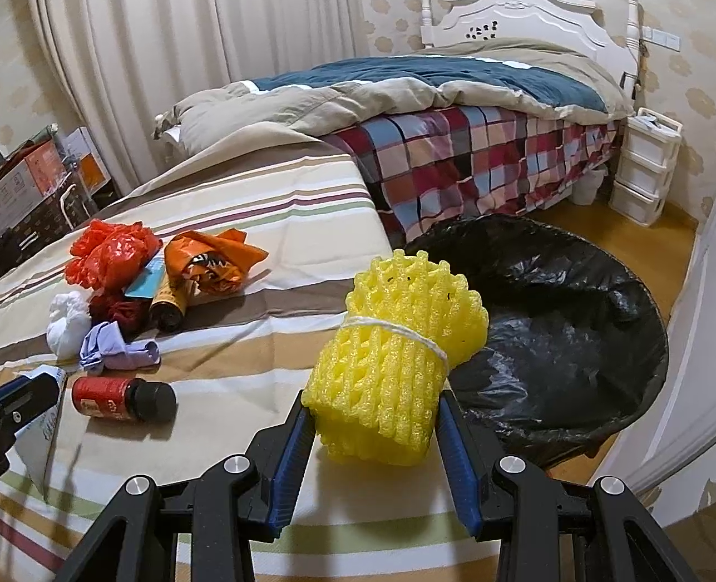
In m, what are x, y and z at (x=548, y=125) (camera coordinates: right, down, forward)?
(0.577, -0.527, 0.855)

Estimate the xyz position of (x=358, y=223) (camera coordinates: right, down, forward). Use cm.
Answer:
(0.0, -5.1, 25.7)

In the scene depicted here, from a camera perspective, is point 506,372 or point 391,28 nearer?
point 506,372

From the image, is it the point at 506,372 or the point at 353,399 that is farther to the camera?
the point at 506,372

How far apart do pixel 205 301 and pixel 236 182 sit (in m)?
0.21

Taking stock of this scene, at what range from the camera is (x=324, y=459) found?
0.12 m

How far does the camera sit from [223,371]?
16.6 centimetres

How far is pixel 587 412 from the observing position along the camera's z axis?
245 millimetres

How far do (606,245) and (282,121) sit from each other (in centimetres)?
138.0

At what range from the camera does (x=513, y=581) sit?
38 mm

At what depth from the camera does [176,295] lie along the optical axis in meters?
0.19

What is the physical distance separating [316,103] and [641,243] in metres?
1.53

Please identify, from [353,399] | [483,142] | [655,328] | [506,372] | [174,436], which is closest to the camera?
[353,399]

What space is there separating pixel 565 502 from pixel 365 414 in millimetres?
57

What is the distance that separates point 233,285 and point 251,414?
0.287 ft

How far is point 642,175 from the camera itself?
116.7 cm

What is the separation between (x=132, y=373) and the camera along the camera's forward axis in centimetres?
17.2

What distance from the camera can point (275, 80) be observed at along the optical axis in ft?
3.65

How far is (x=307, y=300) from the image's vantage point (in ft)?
0.64

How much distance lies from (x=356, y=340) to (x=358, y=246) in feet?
0.44

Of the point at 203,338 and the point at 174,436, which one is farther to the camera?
the point at 203,338

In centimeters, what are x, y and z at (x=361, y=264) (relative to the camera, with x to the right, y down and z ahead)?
(0.2, -1.7, 21.6)

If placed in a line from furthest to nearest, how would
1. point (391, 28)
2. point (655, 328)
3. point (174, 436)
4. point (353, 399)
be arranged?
point (391, 28)
point (655, 328)
point (174, 436)
point (353, 399)
